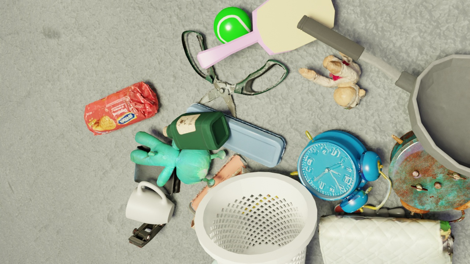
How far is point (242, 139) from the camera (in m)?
0.639
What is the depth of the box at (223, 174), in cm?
69.1
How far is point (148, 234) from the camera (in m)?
0.740
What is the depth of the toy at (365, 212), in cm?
58.4
